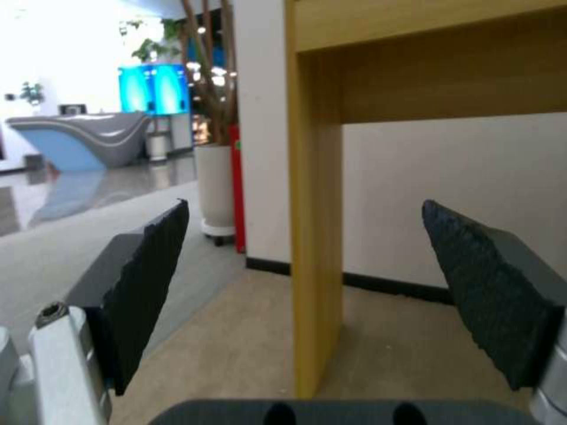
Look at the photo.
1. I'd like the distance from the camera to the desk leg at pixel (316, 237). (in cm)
74.4
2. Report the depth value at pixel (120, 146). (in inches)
242.1
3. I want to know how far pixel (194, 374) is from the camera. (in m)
0.874
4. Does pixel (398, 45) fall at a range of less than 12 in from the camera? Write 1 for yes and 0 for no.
0
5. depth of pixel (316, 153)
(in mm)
711
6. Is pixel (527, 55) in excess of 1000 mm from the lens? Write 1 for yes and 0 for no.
0
